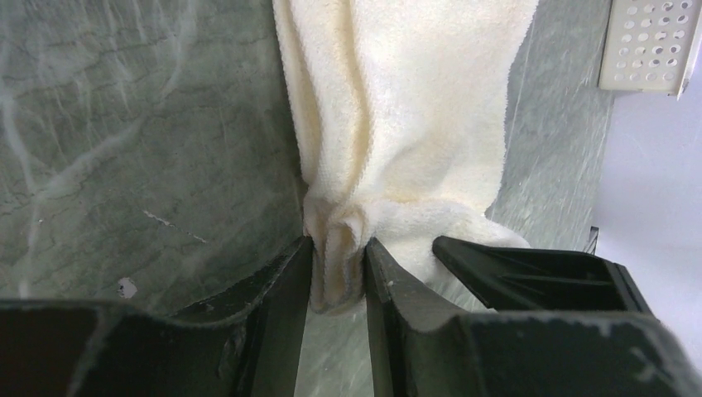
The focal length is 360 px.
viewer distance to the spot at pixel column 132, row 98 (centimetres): 9.7
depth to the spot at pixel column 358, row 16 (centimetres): 12.5
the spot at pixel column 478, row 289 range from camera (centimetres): 16.1
